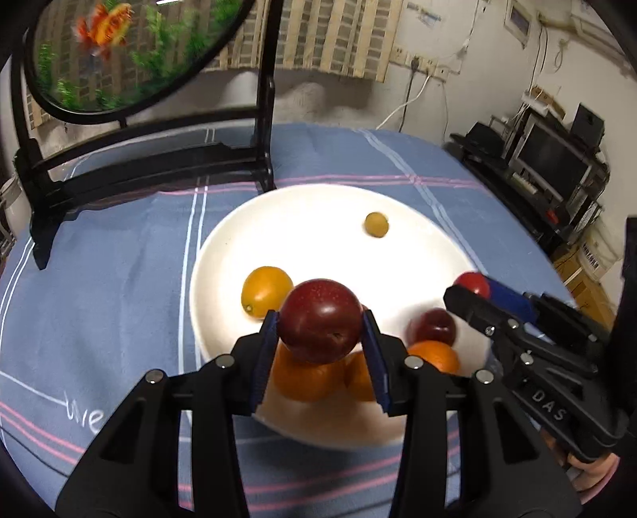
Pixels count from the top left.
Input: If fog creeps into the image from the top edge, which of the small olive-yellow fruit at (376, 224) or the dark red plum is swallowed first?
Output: the small olive-yellow fruit
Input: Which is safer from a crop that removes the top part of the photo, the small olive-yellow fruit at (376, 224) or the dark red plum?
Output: the dark red plum
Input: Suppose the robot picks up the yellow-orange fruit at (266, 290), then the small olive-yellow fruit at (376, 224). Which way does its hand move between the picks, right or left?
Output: right
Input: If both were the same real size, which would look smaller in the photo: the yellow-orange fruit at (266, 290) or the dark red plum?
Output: the yellow-orange fruit
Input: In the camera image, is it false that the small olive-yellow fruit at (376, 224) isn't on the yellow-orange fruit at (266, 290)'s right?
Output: yes
